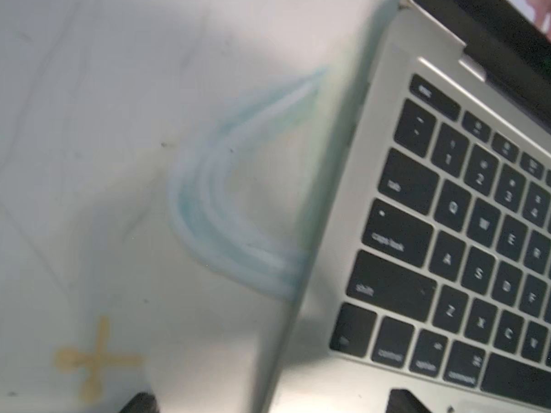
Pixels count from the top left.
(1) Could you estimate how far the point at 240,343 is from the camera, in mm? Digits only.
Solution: 106
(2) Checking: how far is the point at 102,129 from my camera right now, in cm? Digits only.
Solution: 9.2
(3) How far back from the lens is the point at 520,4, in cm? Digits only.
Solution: 10.8
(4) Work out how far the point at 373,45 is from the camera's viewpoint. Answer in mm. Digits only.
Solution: 123
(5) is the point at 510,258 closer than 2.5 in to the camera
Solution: no
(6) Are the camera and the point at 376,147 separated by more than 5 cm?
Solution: yes
